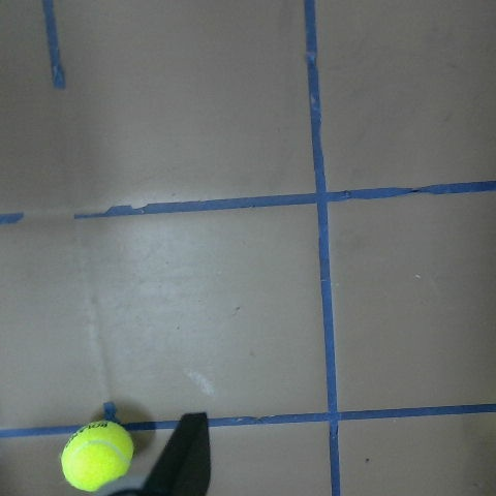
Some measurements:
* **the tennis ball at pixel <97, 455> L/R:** left
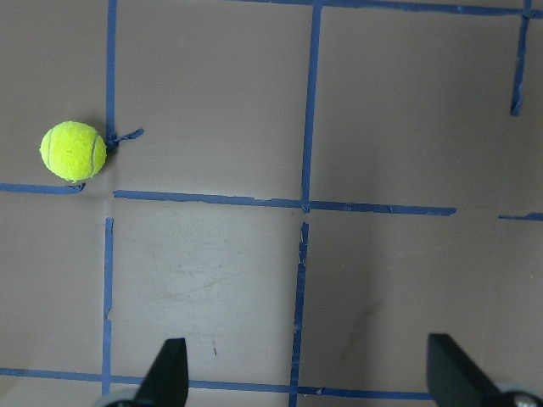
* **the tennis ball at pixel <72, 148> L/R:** left
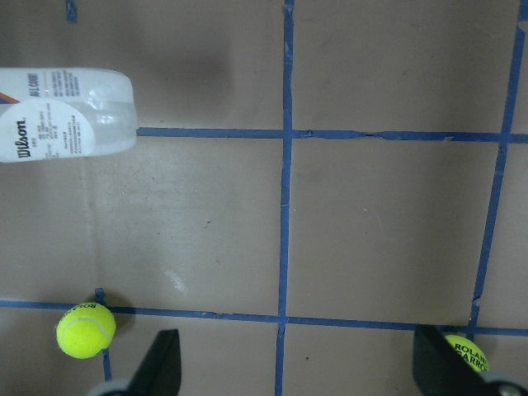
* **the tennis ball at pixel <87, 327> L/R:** left
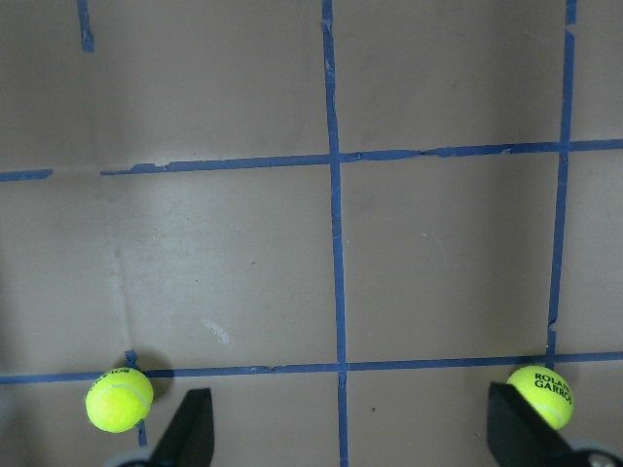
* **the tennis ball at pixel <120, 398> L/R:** left
